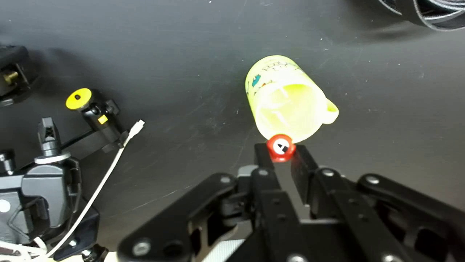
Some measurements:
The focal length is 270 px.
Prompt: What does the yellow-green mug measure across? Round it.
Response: 0.08 m.

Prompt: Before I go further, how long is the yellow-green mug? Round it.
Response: 0.12 m.

